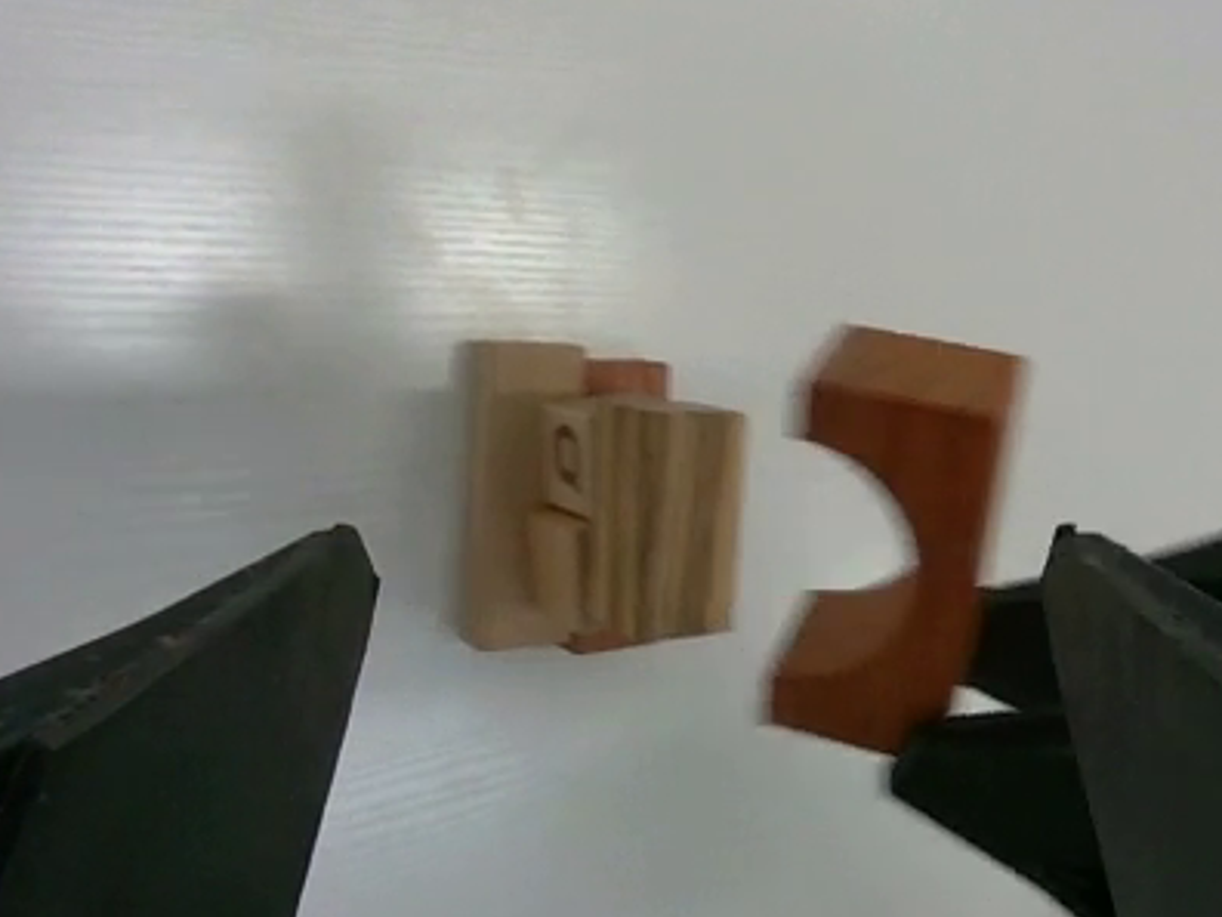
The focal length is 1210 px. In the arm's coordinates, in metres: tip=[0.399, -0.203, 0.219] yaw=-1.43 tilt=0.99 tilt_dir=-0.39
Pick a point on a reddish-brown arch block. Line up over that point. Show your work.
Reddish-brown arch block: pixel (911, 406)
Where the gripper would land: (238, 441)
Gap right in the image ≈ 0.041 m
Gap up in the image ≈ 0.016 m
Image right, in the arm's axes = (cos(yaw), sin(yaw)) = (cos(-1.43), sin(-1.43)) = (0.140, -0.990)
Image up, in the arm's axes = (-sin(yaw), cos(yaw)) = (0.990, 0.140)
Move = gap right × image right + gap up × image up = 0.041 × (0.140, -0.990) + 0.016 × (0.990, 0.140) = (0.022, -0.038) m
New position = tip + move = (0.399, -0.203) + (0.022, -0.038) = (0.421, -0.241) m
Length of the move = √(0.022² + (-0.038)²) = 0.044 m
Lined up already (within 0.02 m)? 0.044 ≥ 0.02, so no
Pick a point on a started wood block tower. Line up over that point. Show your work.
Started wood block tower: pixel (603, 483)
Where the gripper would land: (238, 441)
Gap right in the image ≈ 0.081 m
Gap up in the image ≈ -0.013 m
Image right, in the arm's axes = (cos(yaw), sin(yaw)) = (cos(-1.43), sin(-1.43)) = (0.140, -0.990)
Image up, in the arm's axes = (-sin(yaw), cos(yaw)) = (0.990, 0.140)
Move = gap right × image right + gap up × image up = 0.081 × (0.140, -0.990) + (-0.013) × (0.990, 0.140) = (-0.002, -0.082) m
New position = tip + move = (0.399, -0.203) + (-0.002, -0.082) = (0.397, -0.285) m
Length of the move = √((-0.002)² + (-0.082)²) = 0.082 m
Lined up already (within 0.02 m)? 0.082 ≥ 0.02, so no
